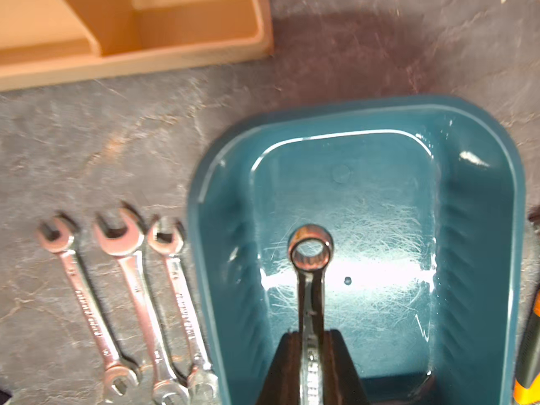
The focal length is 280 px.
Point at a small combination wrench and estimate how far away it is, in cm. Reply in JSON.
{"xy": [166, 242], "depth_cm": 21.1}
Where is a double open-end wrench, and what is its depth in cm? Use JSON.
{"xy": [121, 247], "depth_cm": 20.8}
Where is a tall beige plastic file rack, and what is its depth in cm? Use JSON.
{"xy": [36, 12], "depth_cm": 14.7}
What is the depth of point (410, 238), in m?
0.21
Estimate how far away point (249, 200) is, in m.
0.20
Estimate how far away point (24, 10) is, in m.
0.15
